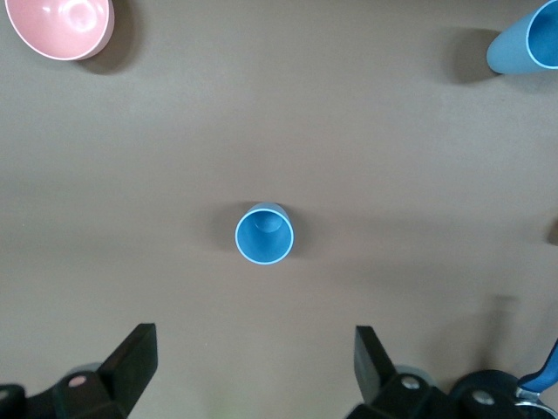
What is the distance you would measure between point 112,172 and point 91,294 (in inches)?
8.90

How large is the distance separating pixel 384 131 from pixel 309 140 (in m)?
0.117

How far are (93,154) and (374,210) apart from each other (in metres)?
0.457

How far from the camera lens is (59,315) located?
1.976 ft

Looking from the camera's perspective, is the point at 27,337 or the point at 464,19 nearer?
the point at 464,19

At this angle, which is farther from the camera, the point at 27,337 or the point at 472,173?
the point at 27,337

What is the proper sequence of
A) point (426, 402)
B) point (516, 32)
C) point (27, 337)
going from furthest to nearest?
point (27, 337) > point (516, 32) > point (426, 402)

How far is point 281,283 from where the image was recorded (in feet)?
1.906

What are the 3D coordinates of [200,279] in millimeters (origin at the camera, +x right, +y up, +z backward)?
(-138, -119, -582)

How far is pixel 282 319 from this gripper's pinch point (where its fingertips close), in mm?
454

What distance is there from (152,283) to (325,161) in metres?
0.361

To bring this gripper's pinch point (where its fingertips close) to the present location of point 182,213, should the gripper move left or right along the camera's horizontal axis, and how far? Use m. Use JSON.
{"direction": "left", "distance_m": 0.151}

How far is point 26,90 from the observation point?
20.01 inches

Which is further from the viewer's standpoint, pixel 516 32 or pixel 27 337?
pixel 27 337

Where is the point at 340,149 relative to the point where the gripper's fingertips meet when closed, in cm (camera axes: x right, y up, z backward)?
(10.3, 15.5, -36.0)

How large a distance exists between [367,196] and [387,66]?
19.6 centimetres

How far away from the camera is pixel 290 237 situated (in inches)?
18.34

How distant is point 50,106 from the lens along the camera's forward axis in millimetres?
514

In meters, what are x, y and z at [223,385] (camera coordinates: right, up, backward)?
(-0.109, -0.330, -0.634)

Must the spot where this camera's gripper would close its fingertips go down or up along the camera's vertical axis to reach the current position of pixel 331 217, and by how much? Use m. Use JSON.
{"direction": "up", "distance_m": 0.048}

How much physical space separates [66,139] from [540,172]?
2.459 ft

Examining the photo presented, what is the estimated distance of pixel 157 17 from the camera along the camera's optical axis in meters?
0.482

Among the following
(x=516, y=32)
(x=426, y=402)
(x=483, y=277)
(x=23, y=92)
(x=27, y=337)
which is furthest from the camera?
(x=27, y=337)

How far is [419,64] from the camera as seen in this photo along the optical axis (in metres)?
0.492

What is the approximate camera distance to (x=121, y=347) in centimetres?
12.5

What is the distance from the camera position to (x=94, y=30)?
481mm

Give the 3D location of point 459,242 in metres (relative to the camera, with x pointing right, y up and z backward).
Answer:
(0.297, -0.052, -0.558)
